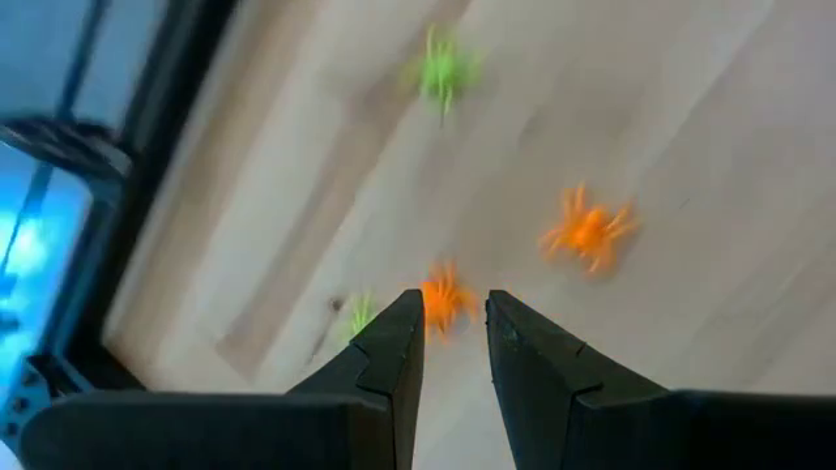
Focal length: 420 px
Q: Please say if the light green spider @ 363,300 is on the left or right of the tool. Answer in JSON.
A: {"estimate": "left"}
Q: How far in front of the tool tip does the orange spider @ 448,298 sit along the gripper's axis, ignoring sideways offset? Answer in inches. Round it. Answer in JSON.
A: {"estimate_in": 2}
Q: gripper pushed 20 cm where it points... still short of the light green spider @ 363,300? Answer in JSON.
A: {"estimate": false}
